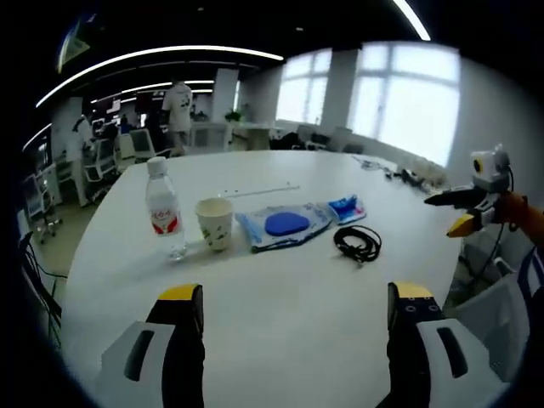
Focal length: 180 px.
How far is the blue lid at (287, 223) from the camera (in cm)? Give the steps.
Real size: about 10.2 cm
Edge pixels: (265, 223), (309, 223)
Size in the image = 309 - 265 = 44 px
Distance = focal length * real size / size in the image = 180 * 10.2 / 44 = 41.7 cm
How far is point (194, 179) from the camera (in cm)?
58.9
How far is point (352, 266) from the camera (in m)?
0.324
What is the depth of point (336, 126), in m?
2.873
